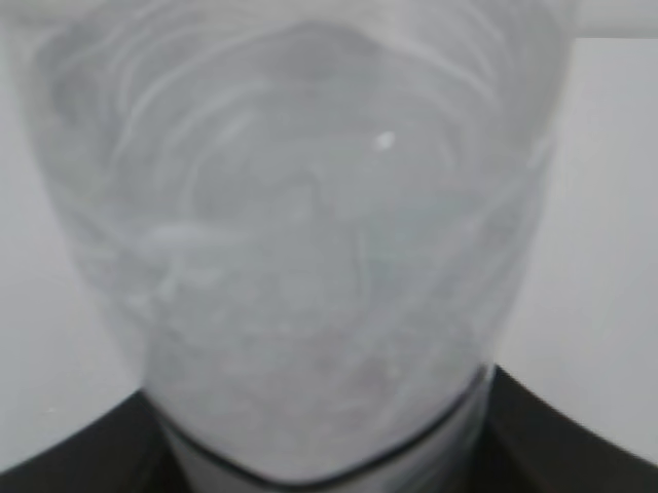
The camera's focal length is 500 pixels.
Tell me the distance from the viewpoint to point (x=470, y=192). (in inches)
In camera coordinates, point (x=470, y=192) has a depth of 11.4 in.
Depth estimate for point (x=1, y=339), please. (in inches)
Seen from the camera, point (x=1, y=339) lies at a depth of 8.8 in.
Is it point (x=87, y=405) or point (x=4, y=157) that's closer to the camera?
Out of point (x=87, y=405) and point (x=4, y=157), closest to the camera is point (x=87, y=405).
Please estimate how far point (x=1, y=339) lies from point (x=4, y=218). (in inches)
distance from point (x=1, y=339) to point (x=4, y=218) is roughly 3.4 in
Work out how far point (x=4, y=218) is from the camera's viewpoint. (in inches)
The z-distance from the camera to point (x=4, y=218) is 11.0 in.
